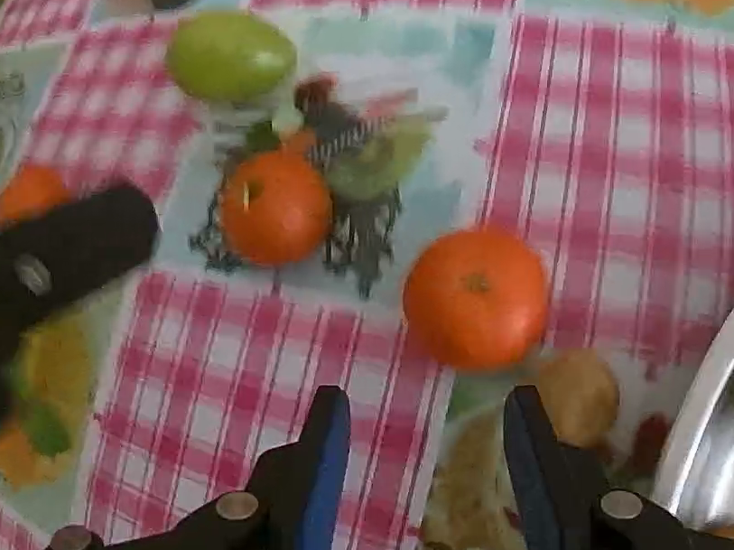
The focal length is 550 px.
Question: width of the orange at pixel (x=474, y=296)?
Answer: 3.9 centimeters.

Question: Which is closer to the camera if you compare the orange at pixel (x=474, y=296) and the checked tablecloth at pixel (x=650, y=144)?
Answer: The orange.

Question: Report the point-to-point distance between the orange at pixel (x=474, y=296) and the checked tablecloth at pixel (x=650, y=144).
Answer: 8.6 centimeters.

